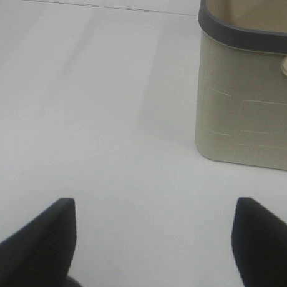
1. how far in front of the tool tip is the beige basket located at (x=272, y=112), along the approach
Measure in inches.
8.6 inches
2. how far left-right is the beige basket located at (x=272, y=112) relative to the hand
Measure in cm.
13.1 centimeters right
